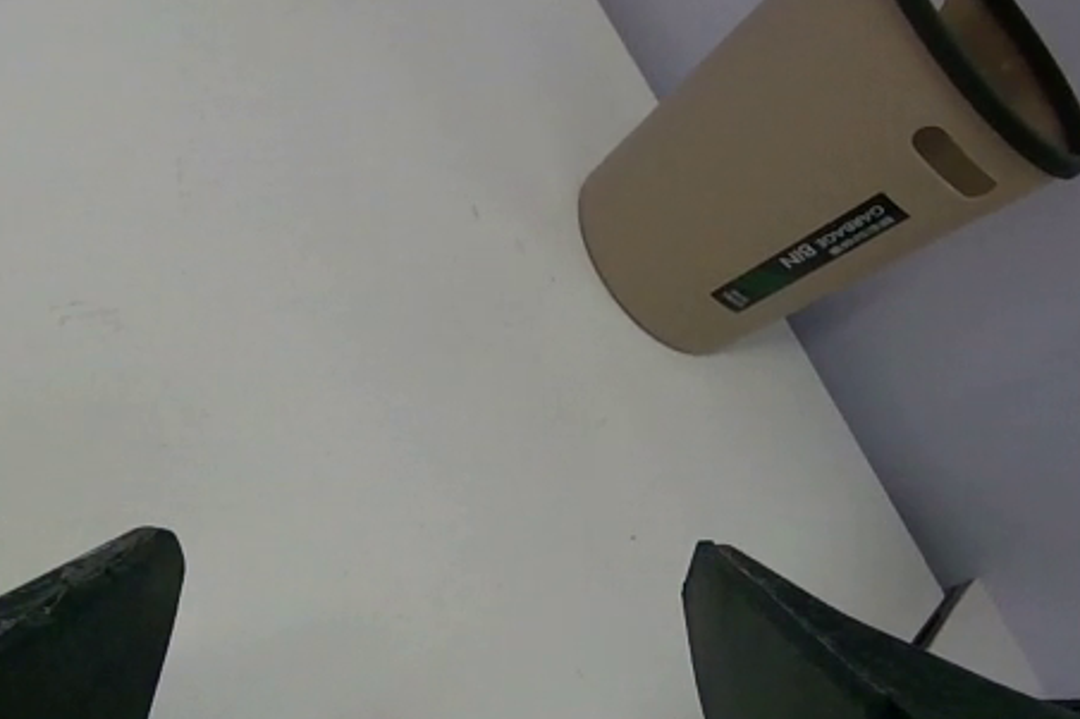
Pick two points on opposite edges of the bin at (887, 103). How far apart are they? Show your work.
Physical size ≈ 29.9 cm
Opposite edges: (602, 277), (1013, 3)
Size in pixels = sqrt((1013 - 602)^2 + (277 - 3)^2) = 494 px
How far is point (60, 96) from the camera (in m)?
0.431
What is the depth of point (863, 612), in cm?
66.8
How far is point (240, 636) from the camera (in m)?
0.381
